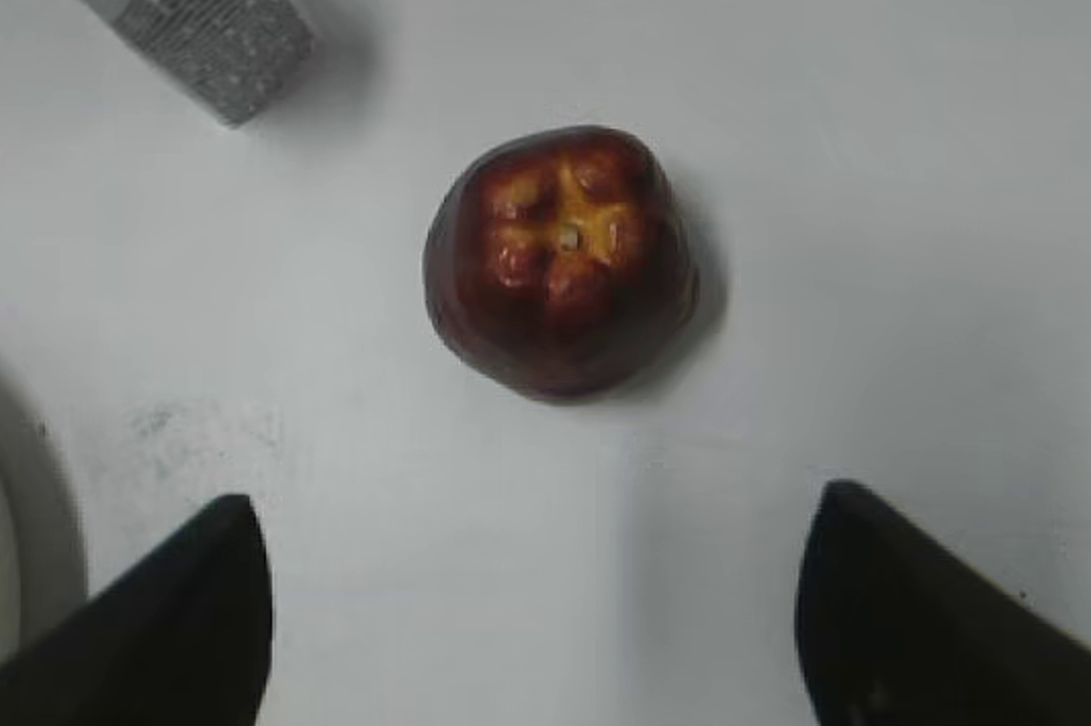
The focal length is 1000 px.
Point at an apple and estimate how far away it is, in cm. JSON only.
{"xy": [559, 260], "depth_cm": 19.8}
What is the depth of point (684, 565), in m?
0.271
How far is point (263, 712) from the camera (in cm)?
28.4
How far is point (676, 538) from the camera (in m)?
0.272
